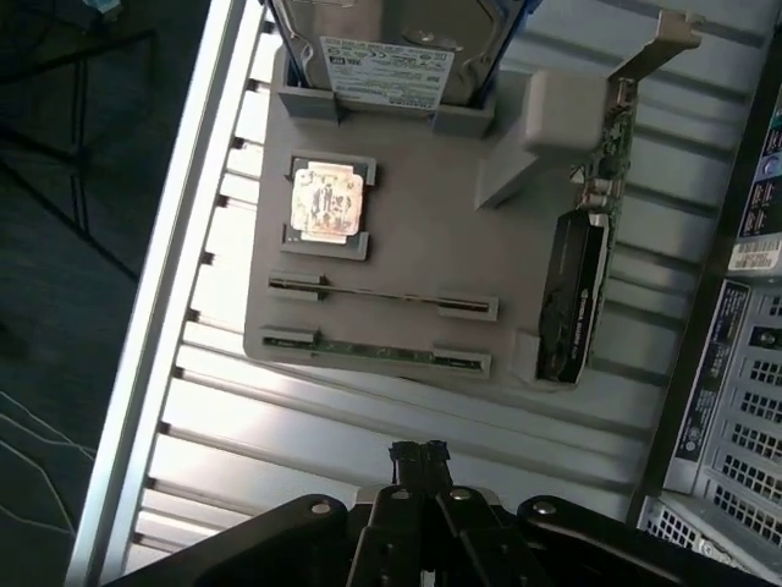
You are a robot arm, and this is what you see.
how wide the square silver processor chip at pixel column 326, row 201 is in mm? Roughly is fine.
43
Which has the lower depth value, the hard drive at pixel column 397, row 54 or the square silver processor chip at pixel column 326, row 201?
hard drive
